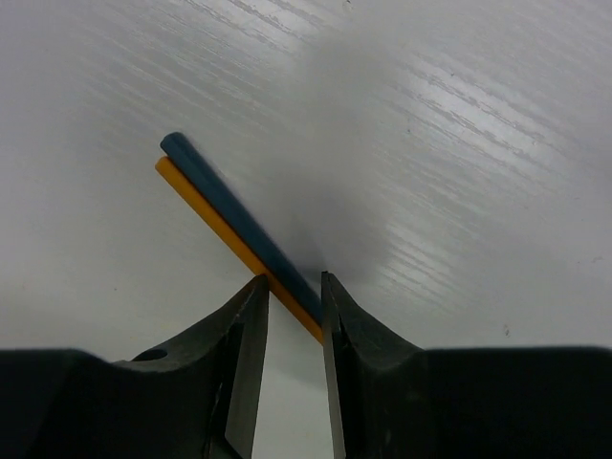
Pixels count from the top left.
[request] Work out how far point (334, 113) is from the camera's viewpoint. Give it in cm. Answer in a sentence.
[reply] Point (334, 113) appears at a camera distance of 12.5 cm.
[request] Depth reading at point (442, 100)? Give it in cm. Answer in a sentence.
[reply] From where the picture was taken, point (442, 100) is about 12.0 cm away.
[request] What depth would a depth sensor at the camera report for point (251, 287)? Give it in cm. Answer in a sentence.
[reply] The depth at point (251, 287) is 12.5 cm.
[request] Point (72, 289) is it farther from camera than point (289, 113)? True or false?
[reply] true
[request] How far is it from point (334, 113) over to point (251, 287)? Give it in cm. Answer in a sentence.
[reply] distance from point (334, 113) to point (251, 287) is roughly 6.4 cm
